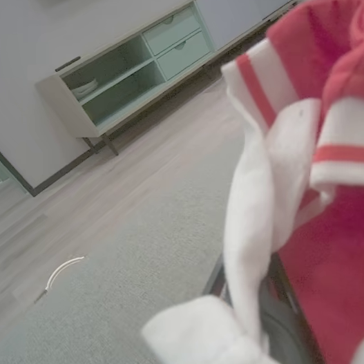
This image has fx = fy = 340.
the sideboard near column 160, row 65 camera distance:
224.9 cm
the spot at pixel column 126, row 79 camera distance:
226.9 cm
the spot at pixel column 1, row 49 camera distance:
209.2 cm
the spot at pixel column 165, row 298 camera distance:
26.4 cm
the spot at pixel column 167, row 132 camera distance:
202.8 cm
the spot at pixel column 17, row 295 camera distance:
132.5 cm
